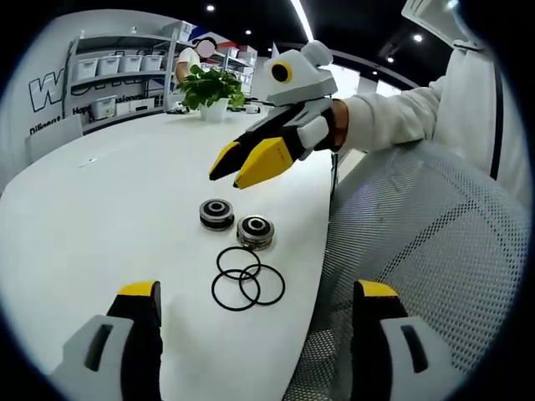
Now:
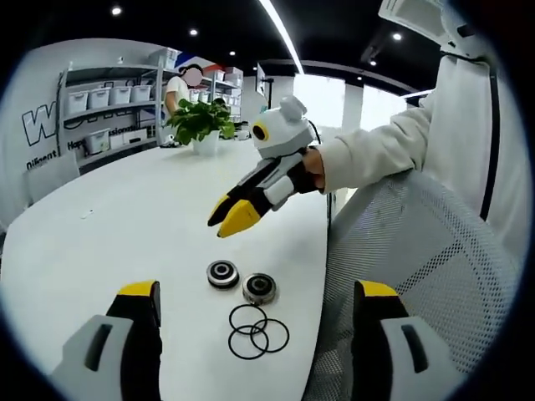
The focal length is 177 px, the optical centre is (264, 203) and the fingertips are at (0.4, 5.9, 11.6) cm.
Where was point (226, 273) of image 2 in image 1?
[221, 210]
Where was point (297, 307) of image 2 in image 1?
[295, 264]
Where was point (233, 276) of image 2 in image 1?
[228, 215]
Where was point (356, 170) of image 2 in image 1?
[376, 130]
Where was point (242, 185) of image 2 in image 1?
[255, 131]
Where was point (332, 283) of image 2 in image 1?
[331, 255]
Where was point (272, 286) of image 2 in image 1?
[270, 230]
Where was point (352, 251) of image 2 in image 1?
[355, 216]
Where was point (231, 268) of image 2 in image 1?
[227, 206]
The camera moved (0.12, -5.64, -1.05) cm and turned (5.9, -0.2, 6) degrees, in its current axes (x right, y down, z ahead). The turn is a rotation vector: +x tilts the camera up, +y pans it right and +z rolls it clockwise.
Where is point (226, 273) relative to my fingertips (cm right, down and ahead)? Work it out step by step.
In image 1: (221, 210)
Lens distortion: too large to triangulate
Depth by eye ≈ 21.5 cm
Right of the camera ≈ -4.8 cm
Down from the camera ≈ 9.2 cm
From the fingertips = (right, down, depth) − fingertips = (-4.8, 9.2, 21.5) − (0.4, 5.9, 11.6) = (-5.2, 3.3, 9.9) cm
Would closing now pinch that exact spot? no
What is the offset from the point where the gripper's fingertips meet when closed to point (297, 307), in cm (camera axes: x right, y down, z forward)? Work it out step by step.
In image 1: (295, 264)
Lens distortion: too large to triangulate
Depth by eye ≈ 19.4 cm
Right of the camera ≈ 4.2 cm
Down from the camera ≈ 13.3 cm
From the fingertips = (right, down, depth) − fingertips = (4.2, 13.3, 19.4) − (0.4, 5.9, 11.6) = (3.8, 7.4, 7.8) cm
Would closing now pinch that exact spot? no
